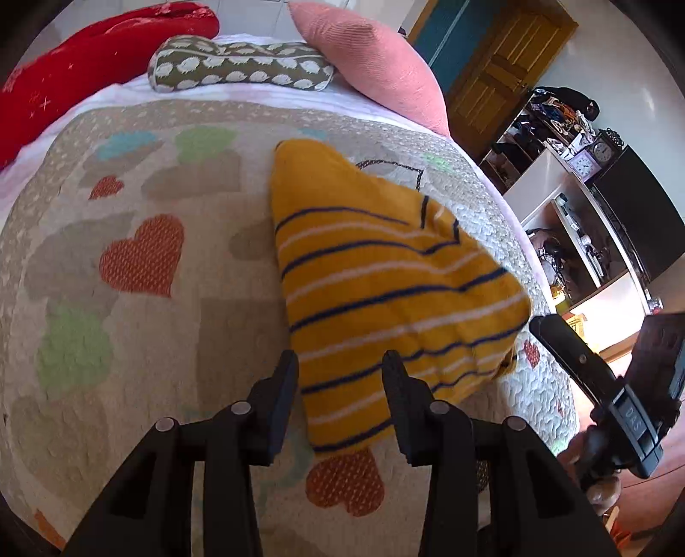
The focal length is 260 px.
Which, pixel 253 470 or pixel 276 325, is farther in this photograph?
pixel 276 325

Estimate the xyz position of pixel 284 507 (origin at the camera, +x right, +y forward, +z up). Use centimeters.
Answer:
(-3.8, 13.2, -15.0)

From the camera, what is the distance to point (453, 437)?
0.061 m

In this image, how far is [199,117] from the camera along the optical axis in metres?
0.296

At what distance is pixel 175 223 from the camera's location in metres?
0.214

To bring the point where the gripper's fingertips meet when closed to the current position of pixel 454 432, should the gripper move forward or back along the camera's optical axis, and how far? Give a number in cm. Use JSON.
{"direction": "back", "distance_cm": 6.8}

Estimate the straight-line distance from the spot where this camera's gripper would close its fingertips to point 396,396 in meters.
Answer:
0.046

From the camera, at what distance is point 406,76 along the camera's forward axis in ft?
1.251

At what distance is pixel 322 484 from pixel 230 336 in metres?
0.130

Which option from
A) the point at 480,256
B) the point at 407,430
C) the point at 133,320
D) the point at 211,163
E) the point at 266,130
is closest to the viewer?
the point at 407,430

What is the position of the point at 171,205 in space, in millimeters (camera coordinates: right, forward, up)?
(-174, 222, 85)

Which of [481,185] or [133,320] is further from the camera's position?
[481,185]

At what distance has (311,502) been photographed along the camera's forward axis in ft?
0.454

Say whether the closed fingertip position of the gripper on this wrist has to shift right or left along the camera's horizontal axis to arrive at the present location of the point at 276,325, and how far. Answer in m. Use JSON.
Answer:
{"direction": "left", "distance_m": 0.050}

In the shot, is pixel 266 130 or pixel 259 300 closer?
pixel 259 300

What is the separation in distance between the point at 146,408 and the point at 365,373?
160 millimetres

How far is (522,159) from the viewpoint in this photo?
1.508 m

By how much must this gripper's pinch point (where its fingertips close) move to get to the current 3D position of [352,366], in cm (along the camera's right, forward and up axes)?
(0.9, 3.7, -1.6)

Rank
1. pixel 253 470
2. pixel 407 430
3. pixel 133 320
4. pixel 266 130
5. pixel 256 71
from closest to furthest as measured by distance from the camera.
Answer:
pixel 407 430, pixel 253 470, pixel 133 320, pixel 266 130, pixel 256 71

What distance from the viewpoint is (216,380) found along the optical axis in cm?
16.6

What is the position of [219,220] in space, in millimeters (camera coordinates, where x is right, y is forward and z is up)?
(-117, 232, 67)

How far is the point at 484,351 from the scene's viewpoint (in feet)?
0.624

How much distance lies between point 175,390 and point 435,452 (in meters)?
0.172

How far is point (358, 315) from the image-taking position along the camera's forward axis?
178 mm

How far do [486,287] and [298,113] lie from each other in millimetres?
409

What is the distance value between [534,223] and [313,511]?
1.832 m

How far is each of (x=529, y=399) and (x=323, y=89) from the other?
73.2 centimetres
